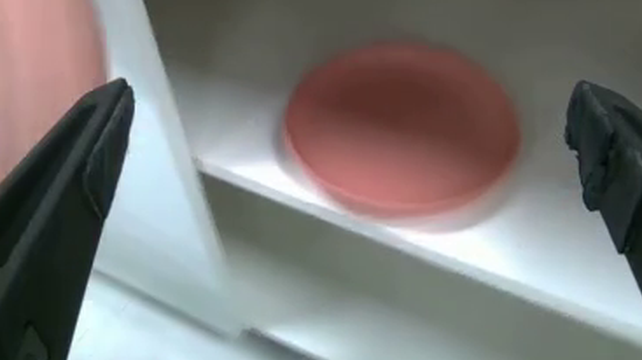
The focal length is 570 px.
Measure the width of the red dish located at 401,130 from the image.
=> About 160 mm, judging by the image.
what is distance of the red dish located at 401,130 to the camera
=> Close to 392 mm.
